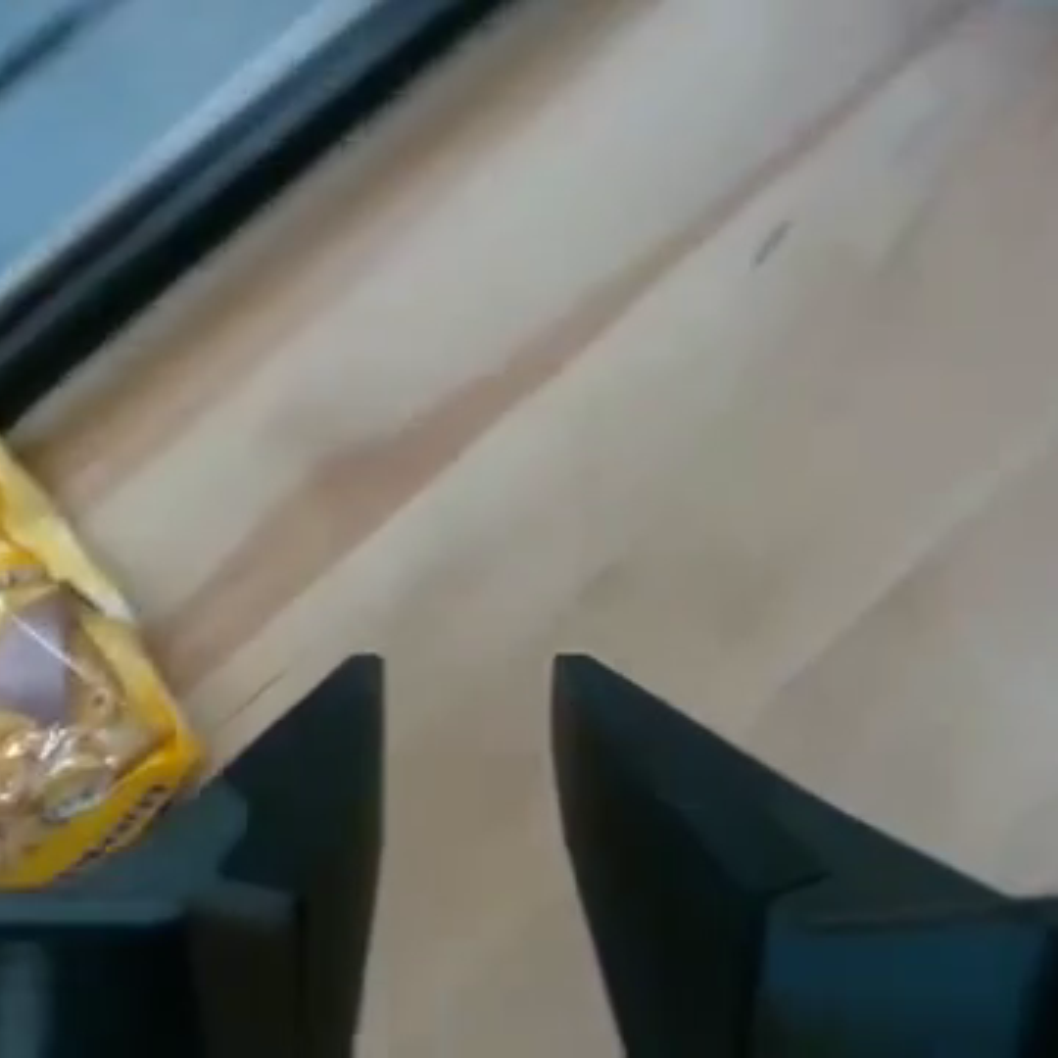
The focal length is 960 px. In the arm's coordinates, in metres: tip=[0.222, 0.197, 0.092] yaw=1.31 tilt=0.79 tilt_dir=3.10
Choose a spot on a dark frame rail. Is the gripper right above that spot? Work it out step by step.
Dark frame rail: at (36, 351)
Going straight down, the gripper lands at: (545, 819)
Offset right in the image ≈ -0.128 m
Offset up in the image ≈ 0.123 m
Image right, in the arm's axes = (cos(yaw), sin(yaw)) = (cos(1.31), sin(1.31)) = (0.258, 0.966)
Image up, in the arm's axes = (-sin(yaw), cos(yaw)) = (-0.966, 0.258)
Move = offset right × image right + offset up × image up = -0.128 × (0.258, 0.966) + 0.123 × (-0.966, 0.258) = (-0.152, -0.092) m
Target = tip + move = (0.222, 0.197) + (-0.152, -0.092) = (0.070, 0.105) m
Length of the move = √((-0.152)² + (-0.092)²) = 0.178 m
Lined up (within 0.02 m)? 0.178 ≥ 0.02, so no
